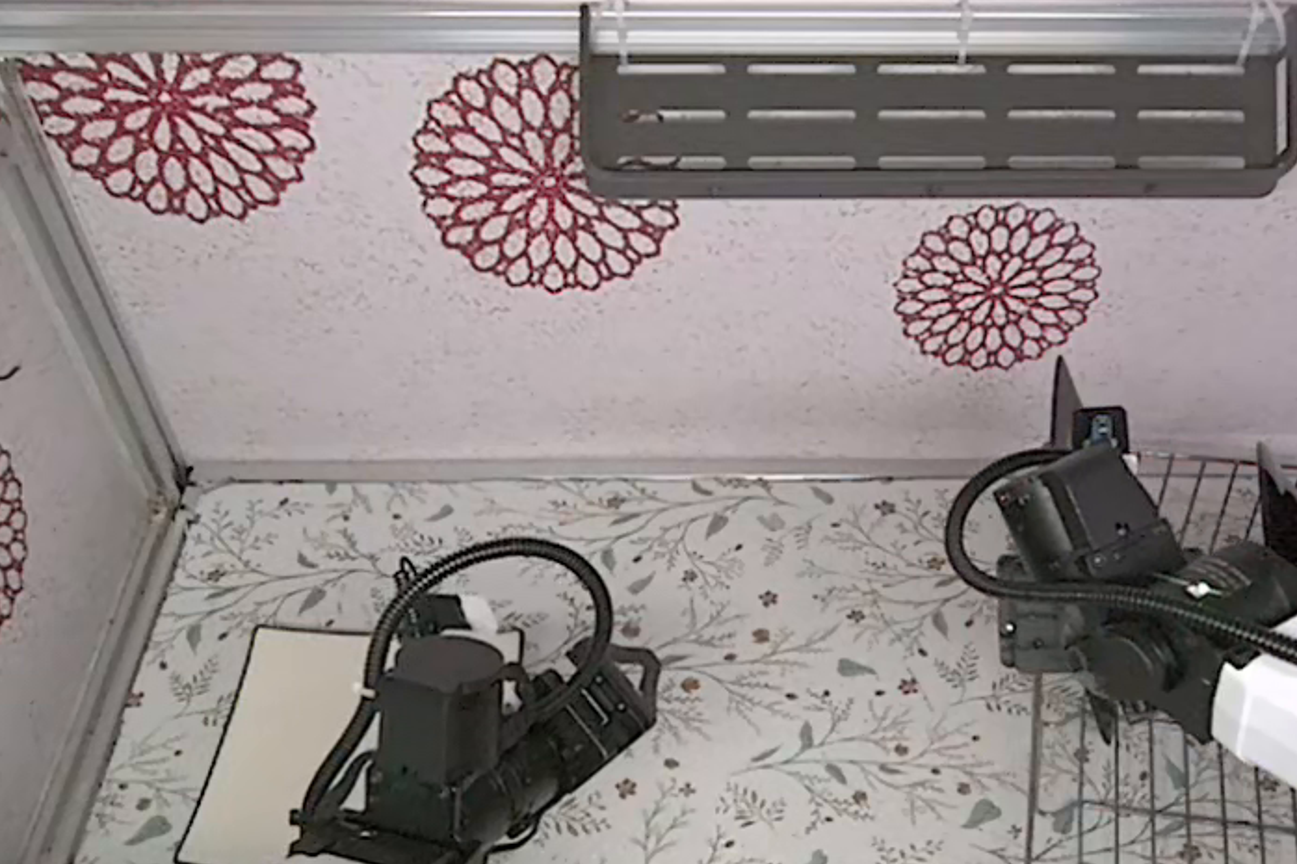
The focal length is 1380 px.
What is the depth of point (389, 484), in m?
1.228
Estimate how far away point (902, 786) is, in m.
1.035
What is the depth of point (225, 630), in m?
1.128
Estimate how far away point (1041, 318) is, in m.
1.171
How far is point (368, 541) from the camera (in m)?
1.188
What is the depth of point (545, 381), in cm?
121.1
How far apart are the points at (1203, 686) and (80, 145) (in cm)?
90.0
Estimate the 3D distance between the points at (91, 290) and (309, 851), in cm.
65.5
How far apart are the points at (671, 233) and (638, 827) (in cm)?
46.6
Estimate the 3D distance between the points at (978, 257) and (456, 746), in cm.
63.9
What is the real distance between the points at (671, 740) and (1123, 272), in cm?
53.0
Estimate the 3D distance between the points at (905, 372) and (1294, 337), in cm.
32.9
